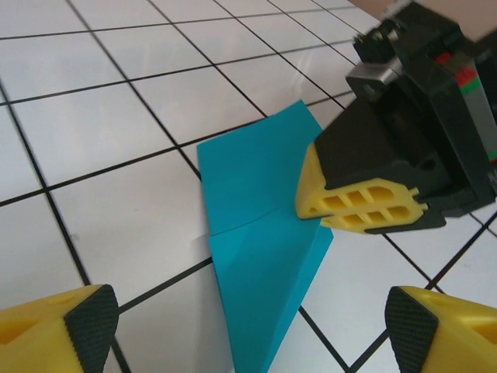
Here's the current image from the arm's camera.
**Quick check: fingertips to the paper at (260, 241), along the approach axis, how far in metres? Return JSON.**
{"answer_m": 0.086}

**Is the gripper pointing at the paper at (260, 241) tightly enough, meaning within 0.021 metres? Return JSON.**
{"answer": false}

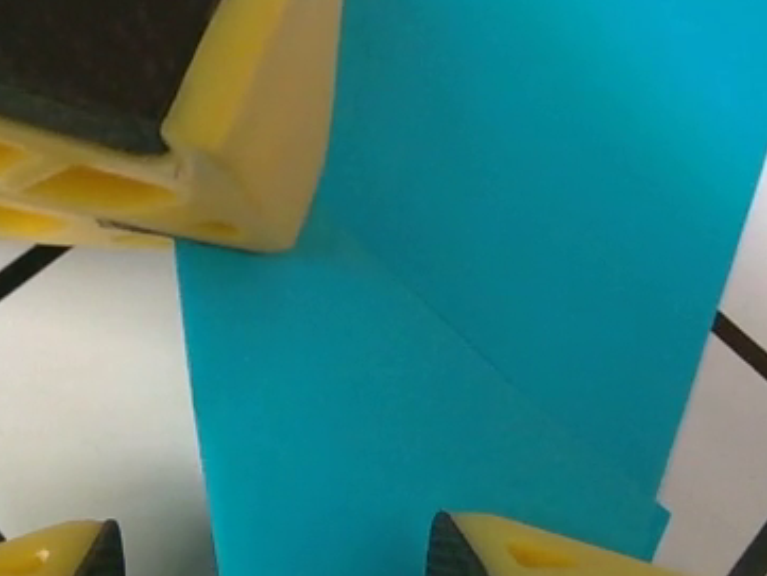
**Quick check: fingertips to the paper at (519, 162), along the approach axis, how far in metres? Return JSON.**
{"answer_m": 0.059}

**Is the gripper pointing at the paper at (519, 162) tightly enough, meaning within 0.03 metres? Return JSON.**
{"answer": false}

